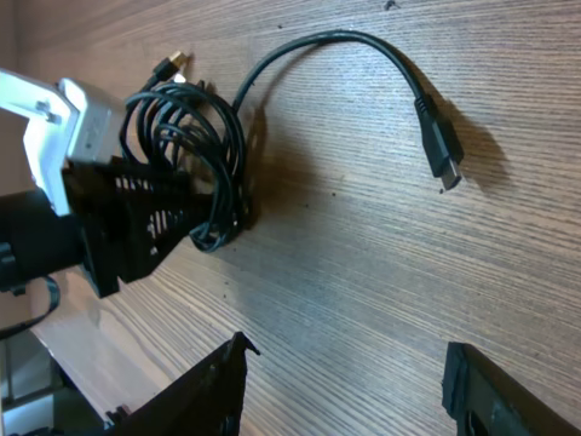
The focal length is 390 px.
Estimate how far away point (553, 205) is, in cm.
17.9
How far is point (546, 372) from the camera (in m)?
0.187
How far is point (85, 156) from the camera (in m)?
0.235
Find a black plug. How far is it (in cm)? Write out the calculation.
Location: (442, 145)
Edge pixels: (423, 147), (457, 135)
Apparent size = √((457 - 423)² + (147 - 135)²) = 36 px
True size ≈ 1.7 cm
Distance from the camera = focal length · true size / apparent size = 390 · 1.7 / 36 = 18.4 cm
